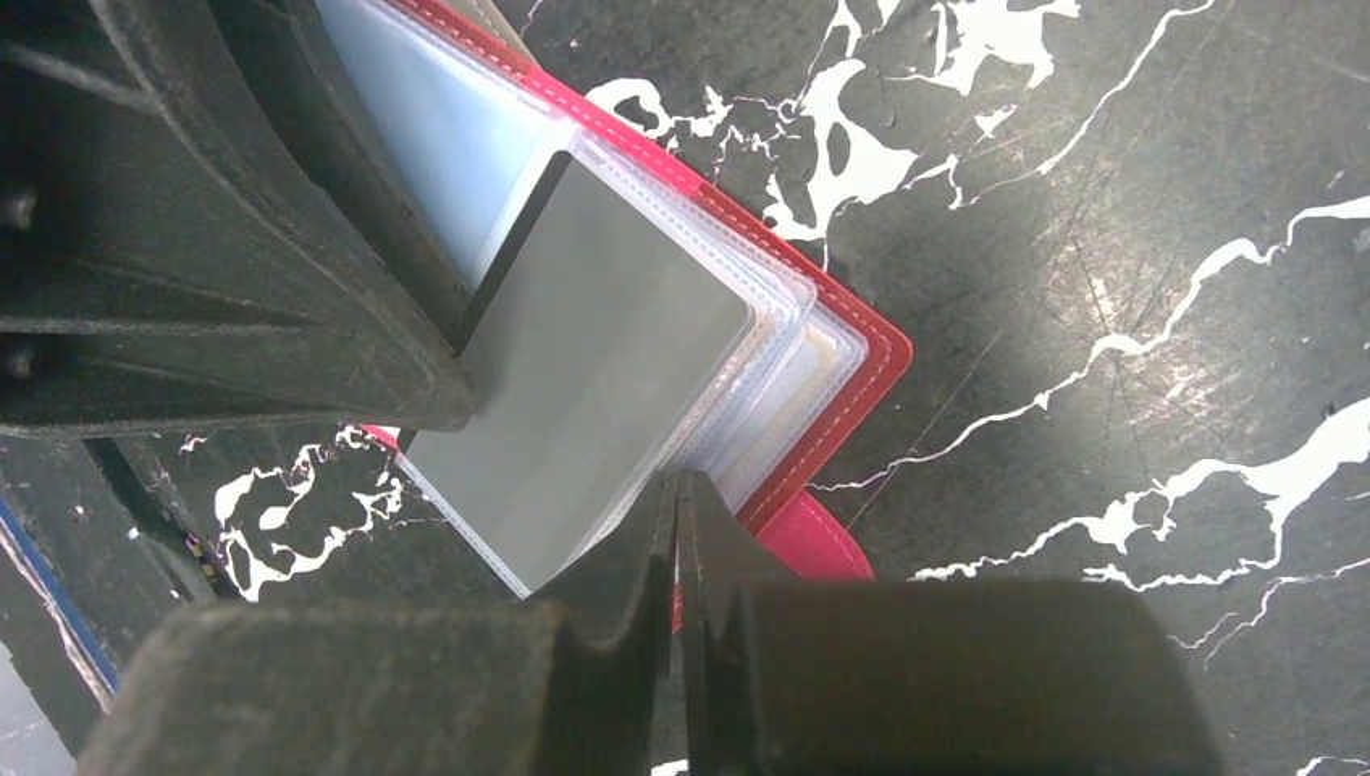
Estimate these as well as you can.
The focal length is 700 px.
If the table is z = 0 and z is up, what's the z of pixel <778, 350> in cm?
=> 1.9
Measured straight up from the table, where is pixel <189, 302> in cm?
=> 7.5
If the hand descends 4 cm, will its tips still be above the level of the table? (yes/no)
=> no
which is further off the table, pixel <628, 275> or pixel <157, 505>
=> pixel <628, 275>
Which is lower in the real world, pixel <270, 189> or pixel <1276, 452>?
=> pixel <1276, 452>
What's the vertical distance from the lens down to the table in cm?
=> 15.1
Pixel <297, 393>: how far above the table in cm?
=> 5.6
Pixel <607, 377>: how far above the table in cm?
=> 2.3
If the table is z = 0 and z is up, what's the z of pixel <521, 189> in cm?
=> 2.0
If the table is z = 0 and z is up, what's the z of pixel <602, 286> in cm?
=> 2.2
